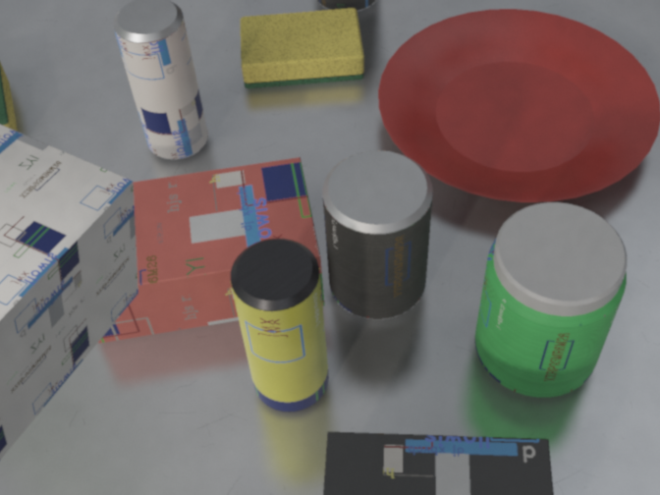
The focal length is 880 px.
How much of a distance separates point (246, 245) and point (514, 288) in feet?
0.638

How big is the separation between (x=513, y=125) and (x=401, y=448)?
0.362 meters

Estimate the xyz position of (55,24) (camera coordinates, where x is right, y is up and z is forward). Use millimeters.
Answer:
(-272, 222, 884)

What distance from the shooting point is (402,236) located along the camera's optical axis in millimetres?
577

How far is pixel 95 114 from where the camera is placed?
0.802 metres

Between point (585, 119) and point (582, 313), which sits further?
point (585, 119)

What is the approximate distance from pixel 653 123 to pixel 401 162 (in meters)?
0.264

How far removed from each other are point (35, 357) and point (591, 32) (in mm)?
640

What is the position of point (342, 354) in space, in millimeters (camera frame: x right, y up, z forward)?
(9, -77, 638)

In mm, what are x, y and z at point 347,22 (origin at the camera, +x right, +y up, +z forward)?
(16, 210, 824)

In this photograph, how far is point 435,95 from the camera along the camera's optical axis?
0.792 m

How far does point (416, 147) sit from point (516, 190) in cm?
9.1

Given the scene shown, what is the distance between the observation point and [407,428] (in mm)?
600

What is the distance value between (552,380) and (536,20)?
389 millimetres

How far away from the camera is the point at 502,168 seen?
2.416 ft

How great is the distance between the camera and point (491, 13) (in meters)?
0.831

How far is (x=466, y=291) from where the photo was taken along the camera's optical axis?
0.667 metres

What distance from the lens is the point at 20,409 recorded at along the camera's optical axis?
33.2cm

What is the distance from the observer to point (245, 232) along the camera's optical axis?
0.630 metres
